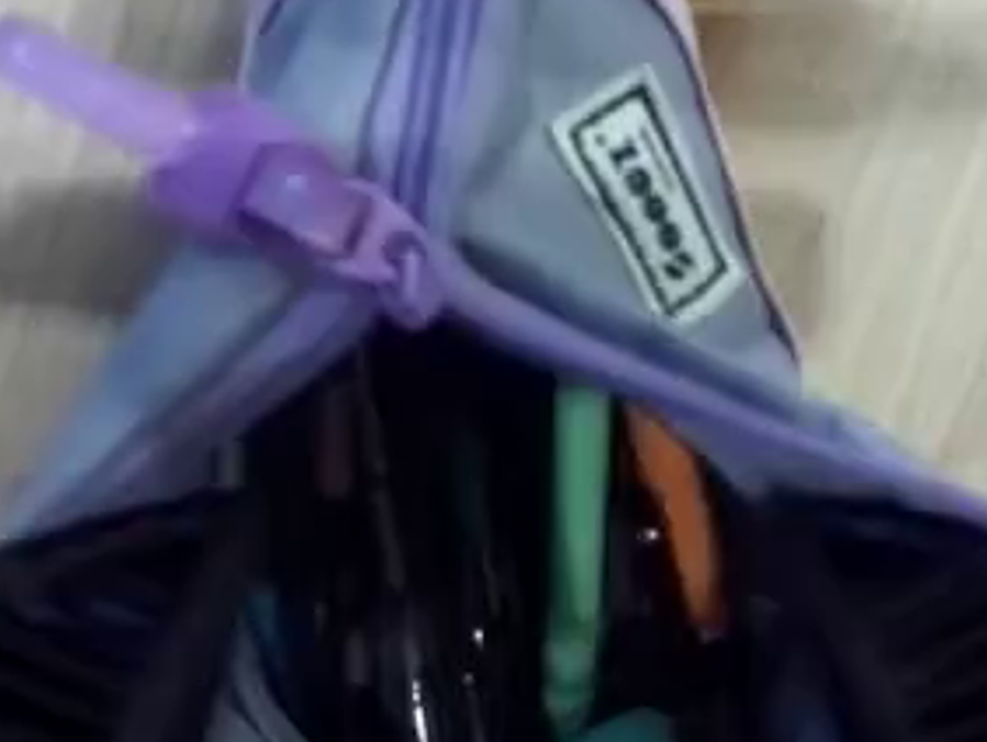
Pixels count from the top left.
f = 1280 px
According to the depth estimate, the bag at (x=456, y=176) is 0.168 metres from the camera.
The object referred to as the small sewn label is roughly 0.039 metres long.
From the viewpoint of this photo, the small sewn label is 0.193 metres away.
